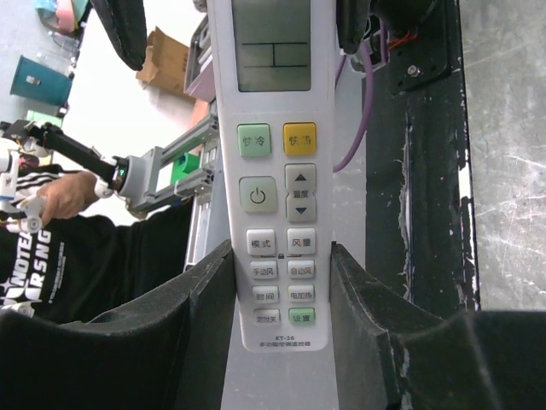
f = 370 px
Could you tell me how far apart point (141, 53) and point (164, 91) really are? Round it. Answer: Approximately 2.9 metres.
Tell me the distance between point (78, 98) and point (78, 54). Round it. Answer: Approximately 0.4 metres.
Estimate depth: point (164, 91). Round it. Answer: Approximately 2.8 metres.
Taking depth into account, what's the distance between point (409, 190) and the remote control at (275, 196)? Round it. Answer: Approximately 0.3 metres.
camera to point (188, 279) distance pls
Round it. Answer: Approximately 0.1 metres.
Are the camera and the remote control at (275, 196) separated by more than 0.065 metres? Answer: Yes.
